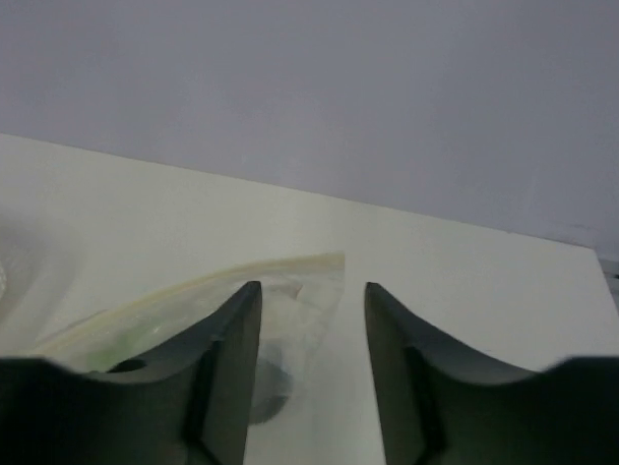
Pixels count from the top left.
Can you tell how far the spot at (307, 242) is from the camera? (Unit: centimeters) 49.9 cm.
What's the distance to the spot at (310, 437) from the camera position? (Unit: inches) I'd estimate 13.6 in.
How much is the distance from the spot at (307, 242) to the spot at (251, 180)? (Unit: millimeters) approx 135 mm
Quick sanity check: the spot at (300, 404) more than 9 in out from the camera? Yes.
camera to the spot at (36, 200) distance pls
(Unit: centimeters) Around 50.6 cm.
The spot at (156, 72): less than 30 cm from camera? No.
